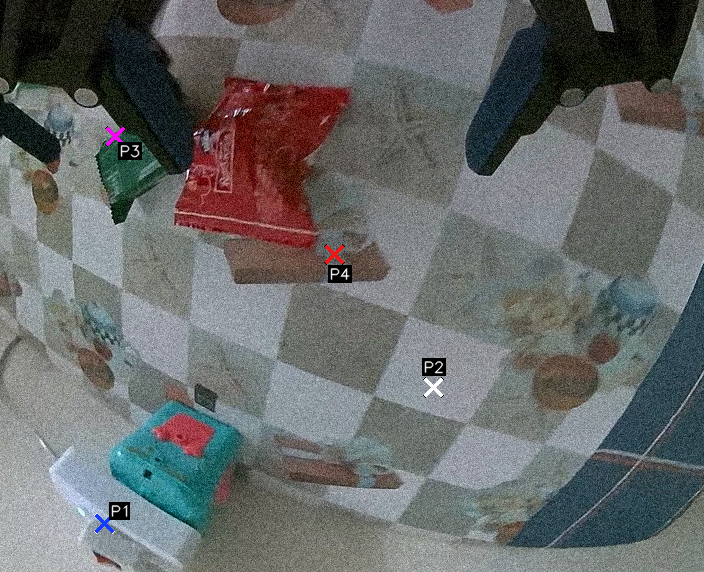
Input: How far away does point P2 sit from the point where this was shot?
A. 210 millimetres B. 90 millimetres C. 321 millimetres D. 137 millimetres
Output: A.
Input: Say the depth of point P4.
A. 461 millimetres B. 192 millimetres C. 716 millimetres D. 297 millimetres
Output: B.
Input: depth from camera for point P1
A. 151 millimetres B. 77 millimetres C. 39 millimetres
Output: A.
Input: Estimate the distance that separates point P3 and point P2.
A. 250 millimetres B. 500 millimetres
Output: A.
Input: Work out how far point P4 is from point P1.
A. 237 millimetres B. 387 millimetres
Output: A.
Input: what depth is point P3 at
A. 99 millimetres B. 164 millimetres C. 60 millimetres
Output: B.
